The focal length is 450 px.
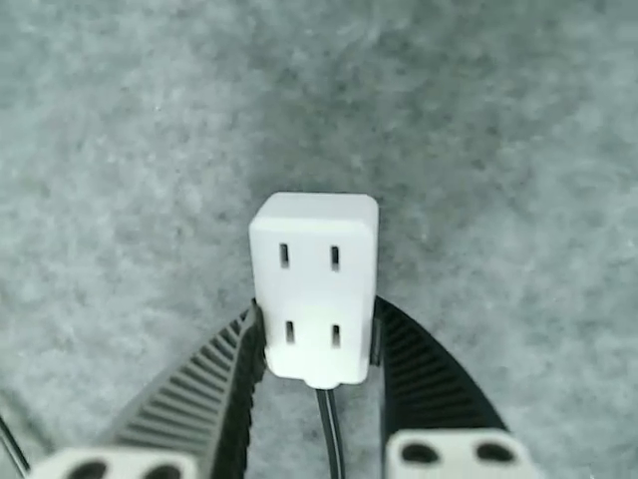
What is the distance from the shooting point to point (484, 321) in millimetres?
139

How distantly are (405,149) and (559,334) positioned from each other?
0.076m

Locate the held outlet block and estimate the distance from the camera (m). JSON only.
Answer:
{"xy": [314, 240], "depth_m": 0.103}

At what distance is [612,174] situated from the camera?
0.115 meters

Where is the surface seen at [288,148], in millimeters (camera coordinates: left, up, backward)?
(6, 23, -119)

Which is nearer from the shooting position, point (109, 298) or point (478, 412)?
point (478, 412)

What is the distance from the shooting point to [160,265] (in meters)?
0.139

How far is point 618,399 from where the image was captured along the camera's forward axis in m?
0.147

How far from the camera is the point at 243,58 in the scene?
0.109 meters

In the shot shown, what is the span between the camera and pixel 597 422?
152mm

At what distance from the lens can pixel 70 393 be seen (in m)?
0.171

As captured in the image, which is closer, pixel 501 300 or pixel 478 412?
pixel 478 412

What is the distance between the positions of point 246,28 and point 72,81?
4.8 centimetres

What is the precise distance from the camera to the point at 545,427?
0.155m

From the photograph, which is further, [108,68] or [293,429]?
[293,429]

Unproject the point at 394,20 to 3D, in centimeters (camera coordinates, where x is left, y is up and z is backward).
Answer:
(-1.9, 4.9, -10.3)

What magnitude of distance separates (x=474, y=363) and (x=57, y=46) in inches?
5.89

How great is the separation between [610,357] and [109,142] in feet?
0.527
